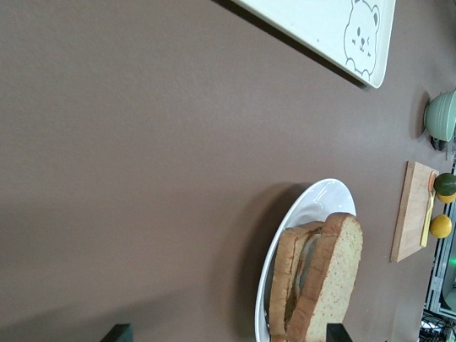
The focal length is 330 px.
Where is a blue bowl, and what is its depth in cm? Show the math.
Location: (442, 110)
Edges: (441, 95), (441, 139)
Apparent size = 139 - 95 = 44 px
Real size ~ 10.3 cm
Distance from the camera = focal length * real size / apparent size = 330 * 10.3 / 44 = 77.3 cm
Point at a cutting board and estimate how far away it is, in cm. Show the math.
Location: (414, 202)
Edges: (406, 257), (423, 164)
Apparent size = sqrt((423 - 406)**2 + (257 - 164)**2) = 95 px
Real size ~ 23.1 cm
Distance from the camera = focal length * real size / apparent size = 330 * 23.1 / 95 = 80.2 cm
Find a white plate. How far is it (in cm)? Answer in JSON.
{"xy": [328, 196], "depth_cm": 37.6}
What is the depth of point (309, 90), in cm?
35.1
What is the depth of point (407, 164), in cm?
73.2
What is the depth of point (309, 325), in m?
0.290
